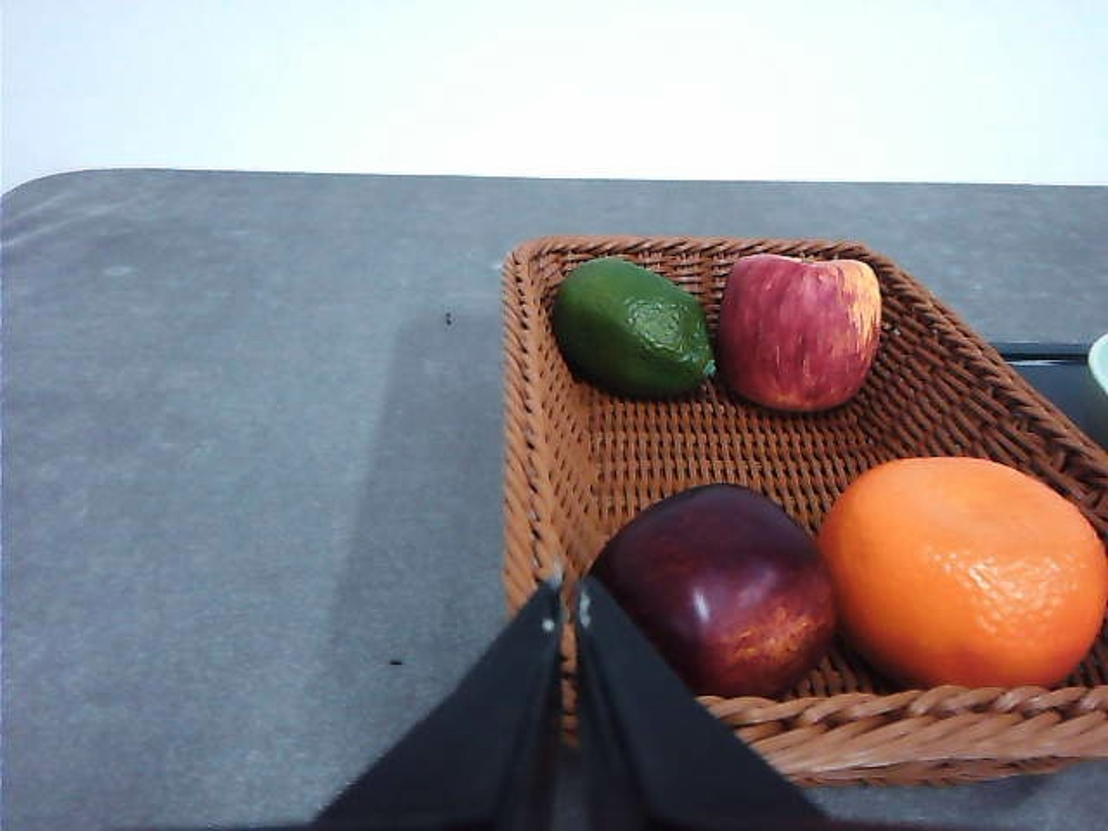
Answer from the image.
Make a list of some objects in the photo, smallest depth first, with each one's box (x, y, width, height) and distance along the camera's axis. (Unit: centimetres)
1. red apple: [594, 485, 240, 213]; 19.7 cm
2. orange fruit: [817, 457, 291, 230]; 20.8 cm
3. brown wicker basket: [504, 237, 604, 547]; 31.6 cm
4. red apple: [717, 254, 164, 158]; 33.2 cm
5. green avocado: [552, 256, 163, 142]; 34.9 cm
6. black tray: [994, 343, 114, 105]; 43.2 cm

